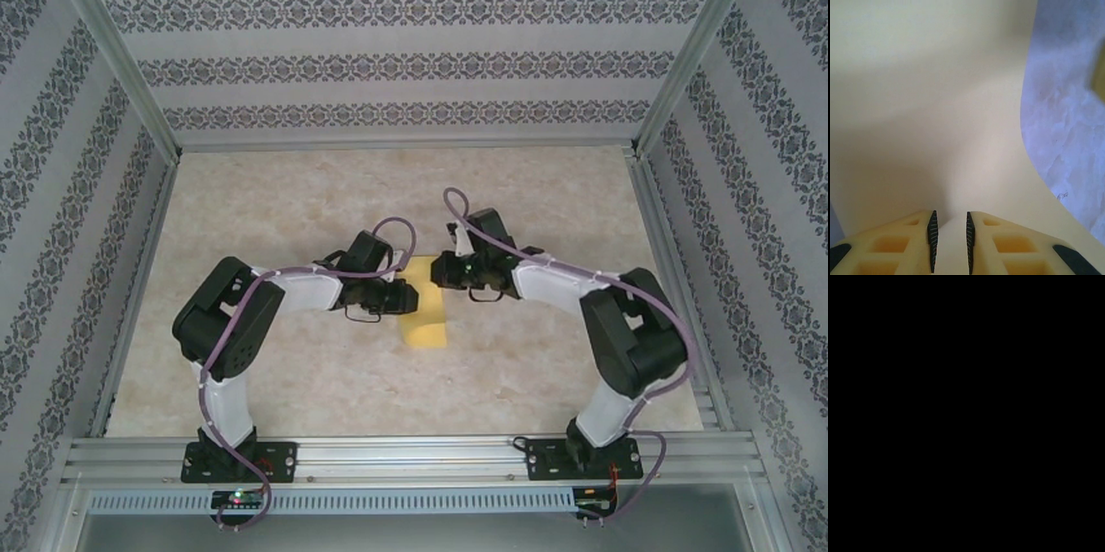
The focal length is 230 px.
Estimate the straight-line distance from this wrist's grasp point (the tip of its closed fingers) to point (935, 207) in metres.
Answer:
0.009

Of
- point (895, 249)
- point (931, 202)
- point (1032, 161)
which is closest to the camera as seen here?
point (895, 249)

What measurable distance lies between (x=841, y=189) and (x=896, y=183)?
0.75 inches

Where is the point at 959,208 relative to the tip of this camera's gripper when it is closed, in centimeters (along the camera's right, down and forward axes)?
(0.3, -0.3, 1.0)

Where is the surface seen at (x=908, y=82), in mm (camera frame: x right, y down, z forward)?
(-22, -20, 82)

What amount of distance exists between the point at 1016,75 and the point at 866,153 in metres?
0.085

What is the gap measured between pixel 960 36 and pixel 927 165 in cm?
5.6

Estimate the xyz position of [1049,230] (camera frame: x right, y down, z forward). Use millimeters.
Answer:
(55, 63, 156)

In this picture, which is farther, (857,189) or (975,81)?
(975,81)

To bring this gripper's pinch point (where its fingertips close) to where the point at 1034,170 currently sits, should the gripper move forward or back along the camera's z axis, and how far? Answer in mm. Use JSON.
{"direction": "forward", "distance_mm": 45}

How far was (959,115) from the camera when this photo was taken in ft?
0.324

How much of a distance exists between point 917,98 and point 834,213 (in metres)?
0.049

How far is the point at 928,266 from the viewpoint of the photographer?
0.081 meters

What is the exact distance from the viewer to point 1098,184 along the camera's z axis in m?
0.201

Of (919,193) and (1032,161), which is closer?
(919,193)

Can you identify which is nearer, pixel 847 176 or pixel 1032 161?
pixel 847 176

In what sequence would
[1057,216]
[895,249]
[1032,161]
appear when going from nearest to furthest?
[895,249], [1032,161], [1057,216]

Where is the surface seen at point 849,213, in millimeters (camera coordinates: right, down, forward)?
(-40, 25, 72)

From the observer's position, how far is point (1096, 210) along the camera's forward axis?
0.663 feet

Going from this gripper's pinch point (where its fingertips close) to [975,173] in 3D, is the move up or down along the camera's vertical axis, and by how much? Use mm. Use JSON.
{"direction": "up", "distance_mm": 18}

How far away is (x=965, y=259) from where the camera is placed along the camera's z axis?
0.108 metres

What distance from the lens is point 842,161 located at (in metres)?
0.070

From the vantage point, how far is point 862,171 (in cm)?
7.4

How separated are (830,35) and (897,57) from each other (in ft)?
0.072

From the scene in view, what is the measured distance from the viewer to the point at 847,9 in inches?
2.65

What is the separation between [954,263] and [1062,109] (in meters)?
0.115

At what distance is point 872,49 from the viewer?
0.240ft
